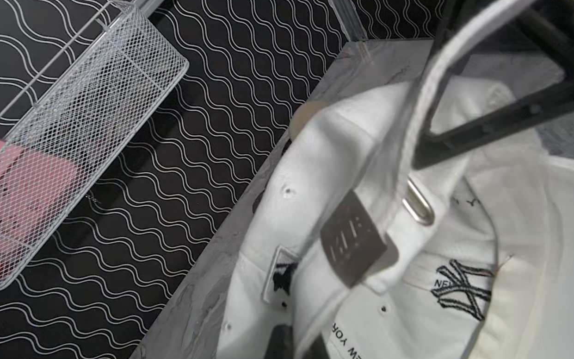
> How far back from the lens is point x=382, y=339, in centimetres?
19.1cm
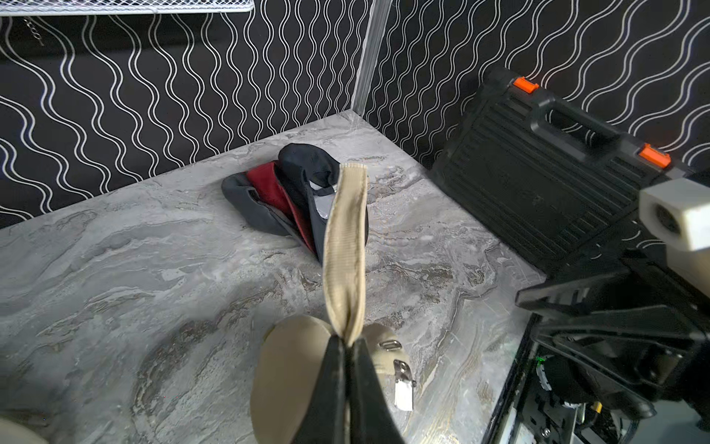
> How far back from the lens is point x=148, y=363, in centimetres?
32.8cm
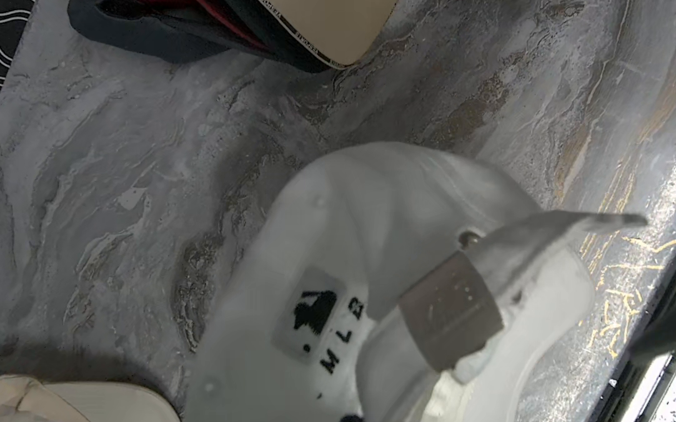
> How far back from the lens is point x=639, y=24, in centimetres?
31.8cm
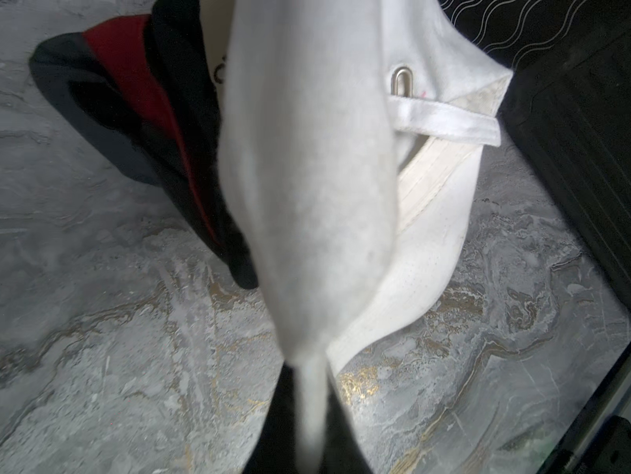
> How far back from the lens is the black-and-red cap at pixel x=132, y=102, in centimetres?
18.8cm
